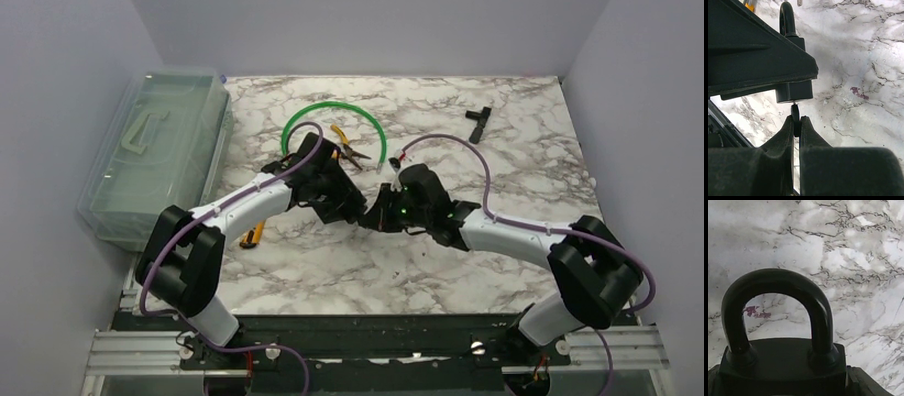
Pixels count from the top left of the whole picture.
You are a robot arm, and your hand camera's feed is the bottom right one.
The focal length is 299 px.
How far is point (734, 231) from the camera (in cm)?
17.2
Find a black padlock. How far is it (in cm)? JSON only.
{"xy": [784, 385], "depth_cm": 11.8}
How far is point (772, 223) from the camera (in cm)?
18.3
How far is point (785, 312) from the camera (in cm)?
23.8
